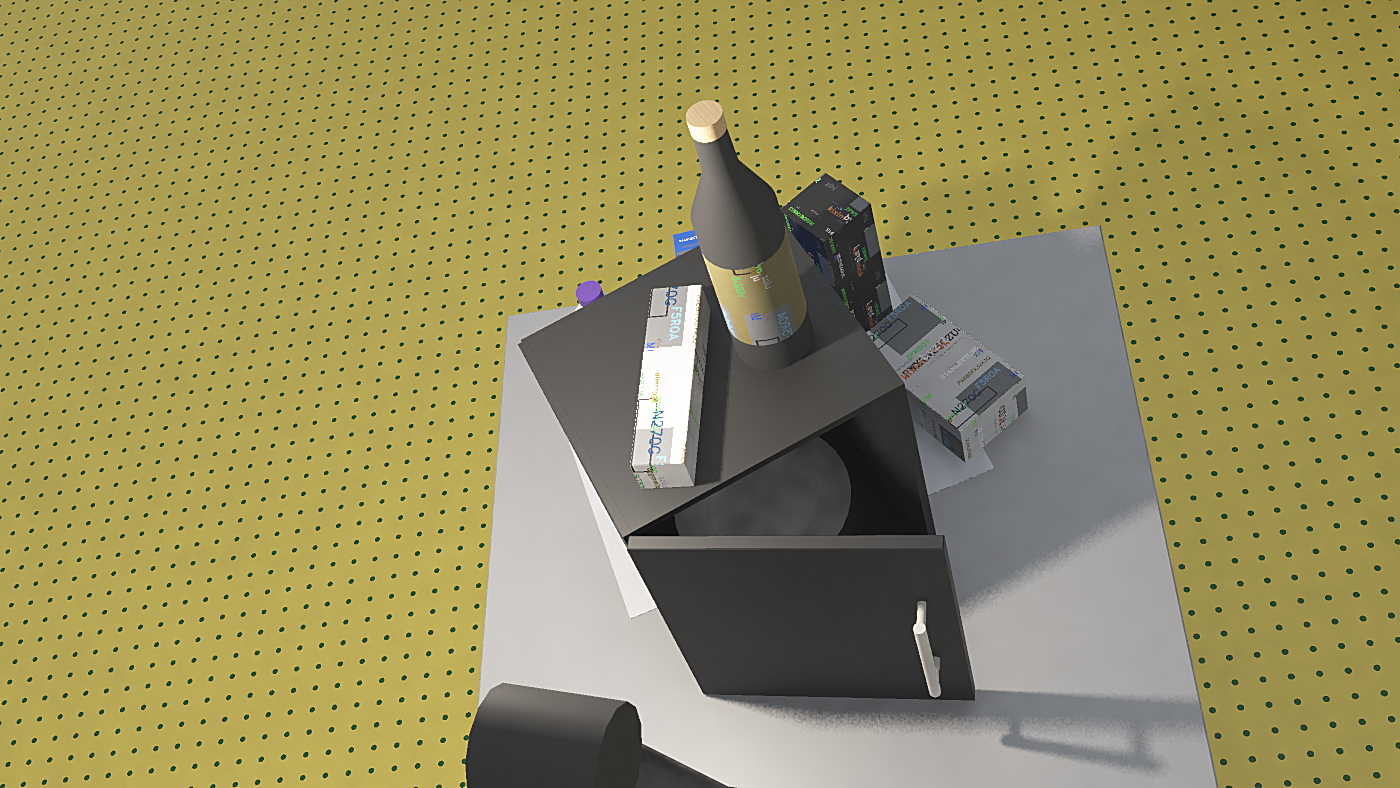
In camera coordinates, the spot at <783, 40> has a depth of 10.3 ft.
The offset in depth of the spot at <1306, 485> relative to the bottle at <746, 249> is 3.3 ft.
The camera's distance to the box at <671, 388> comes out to 4.7 ft.
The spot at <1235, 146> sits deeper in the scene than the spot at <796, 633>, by 4.0 ft.
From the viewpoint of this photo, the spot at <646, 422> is 4.7 ft away.
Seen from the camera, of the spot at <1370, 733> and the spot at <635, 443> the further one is the spot at <1370, 733>.
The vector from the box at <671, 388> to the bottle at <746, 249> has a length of 0.6 ft.
